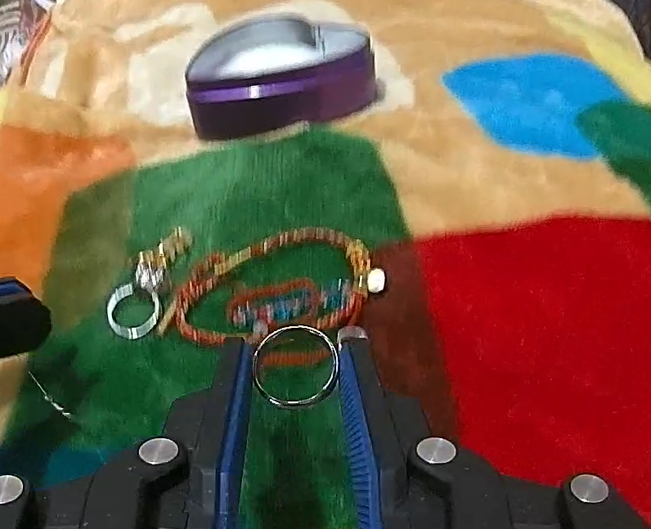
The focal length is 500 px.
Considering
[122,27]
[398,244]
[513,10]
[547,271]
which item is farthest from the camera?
[122,27]

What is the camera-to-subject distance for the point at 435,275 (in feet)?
0.560

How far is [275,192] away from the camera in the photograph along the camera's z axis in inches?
8.39

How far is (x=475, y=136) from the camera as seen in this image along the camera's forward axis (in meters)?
0.220

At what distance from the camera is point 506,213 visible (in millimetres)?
179

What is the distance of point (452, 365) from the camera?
151 millimetres

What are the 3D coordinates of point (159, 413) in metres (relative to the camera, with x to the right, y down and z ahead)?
(-0.052, 0.048, 0.149)

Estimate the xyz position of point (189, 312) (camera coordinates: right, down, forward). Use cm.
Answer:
(-4.8, 1.7, 17.5)

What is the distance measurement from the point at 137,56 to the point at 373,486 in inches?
13.60

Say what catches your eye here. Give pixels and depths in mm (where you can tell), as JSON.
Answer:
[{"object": "charm", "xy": [375, 281], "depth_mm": 171}, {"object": "small silver ring", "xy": [132, 316]}, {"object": "silver hoop ring", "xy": [294, 365]}]

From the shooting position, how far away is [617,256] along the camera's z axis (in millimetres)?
161

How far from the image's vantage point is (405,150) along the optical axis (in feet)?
0.669

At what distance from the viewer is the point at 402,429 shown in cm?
8.6

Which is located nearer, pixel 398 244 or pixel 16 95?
pixel 398 244

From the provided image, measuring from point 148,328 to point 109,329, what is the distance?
0.65 inches

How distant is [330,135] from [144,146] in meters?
0.106

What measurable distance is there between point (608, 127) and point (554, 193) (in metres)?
0.073

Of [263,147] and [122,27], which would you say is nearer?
[263,147]
